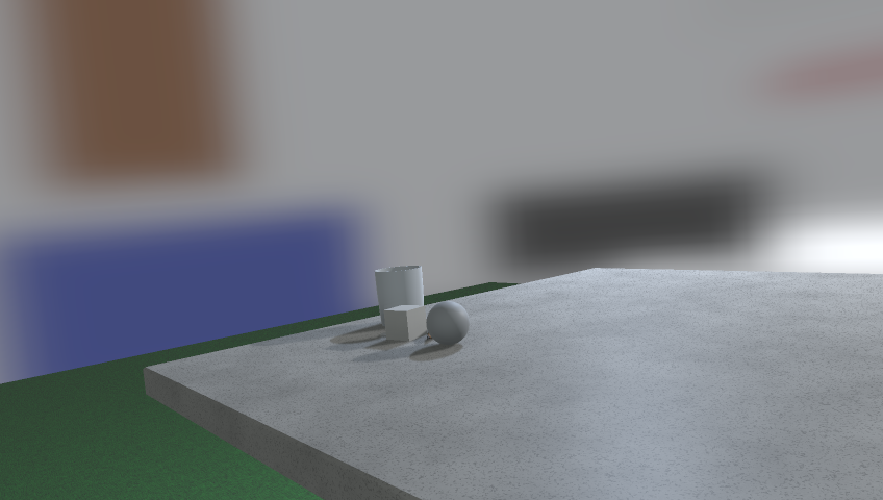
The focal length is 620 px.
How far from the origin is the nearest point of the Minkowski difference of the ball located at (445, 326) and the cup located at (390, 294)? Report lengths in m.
0.103 m

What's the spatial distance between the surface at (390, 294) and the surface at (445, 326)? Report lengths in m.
0.151 m

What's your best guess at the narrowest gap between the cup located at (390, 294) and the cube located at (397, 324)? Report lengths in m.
0.038 m

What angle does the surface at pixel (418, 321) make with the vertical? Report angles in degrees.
0 deg

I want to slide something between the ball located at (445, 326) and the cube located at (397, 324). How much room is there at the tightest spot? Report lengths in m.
0.032 m

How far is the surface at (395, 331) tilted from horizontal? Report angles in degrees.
90 deg

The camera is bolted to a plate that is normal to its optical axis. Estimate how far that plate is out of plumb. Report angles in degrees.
4 deg

